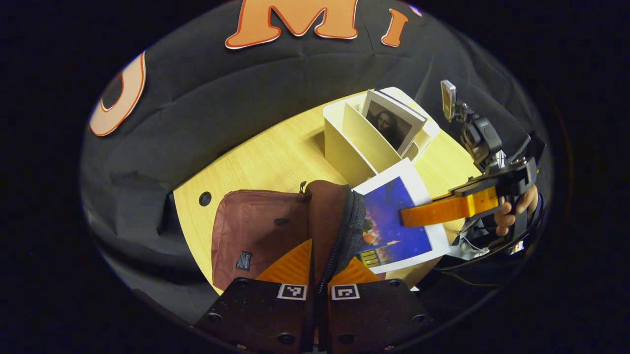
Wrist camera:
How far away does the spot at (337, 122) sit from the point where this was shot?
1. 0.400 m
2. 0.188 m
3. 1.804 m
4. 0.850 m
1. 0.400 m
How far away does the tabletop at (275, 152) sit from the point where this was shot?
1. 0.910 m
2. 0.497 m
2. 0.497 m
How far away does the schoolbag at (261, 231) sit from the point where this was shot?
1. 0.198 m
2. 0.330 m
2. 0.330 m
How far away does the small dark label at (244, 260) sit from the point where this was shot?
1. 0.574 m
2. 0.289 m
2. 0.289 m
